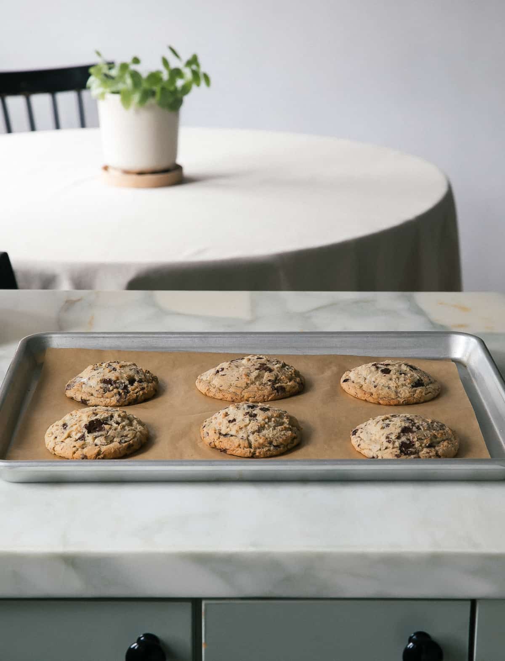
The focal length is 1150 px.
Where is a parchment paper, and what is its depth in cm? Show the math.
Pixel: (192, 405)
Edges: (33, 402), (473, 412)
Apparent size = √((473 - 33)² + (412 - 402)²) = 440 px
True size ≈ 43.6 cm
Depth = focal length × true size / apparent size = 1150 × 43.6 / 440 = 114.0 cm
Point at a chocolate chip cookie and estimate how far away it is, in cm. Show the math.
Pixel: (404, 438)
Edges: (351, 435), (458, 442)
Apparent size = √((458 - 351)² + (442 - 435)²) = 107 px
True size ≈ 10.0 cm
Depth = focal length × true size / apparent size = 1150 × 10.0 / 107 = 107.5 cm
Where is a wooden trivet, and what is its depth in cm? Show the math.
Pixel: (142, 177)
Edges: (102, 177), (182, 177)
Apparent size = 182 - 102 = 80 px
True size ≈ 13.5 cm
Depth = focal length × true size / apparent size = 1150 × 13.5 / 80 = 194.1 cm
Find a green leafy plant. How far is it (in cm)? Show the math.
Pixel: (147, 84)
Edges: (86, 84), (210, 80)
Apparent size = √((210 - 86)² + (84 - 80)²) = 124 px
True size ≈ 20.1 cm
Depth = focal length × true size / apparent size = 1150 × 20.1 / 124 = 186.4 cm
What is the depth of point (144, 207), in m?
1.853
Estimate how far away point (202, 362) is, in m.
1.209
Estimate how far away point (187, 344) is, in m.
1.233
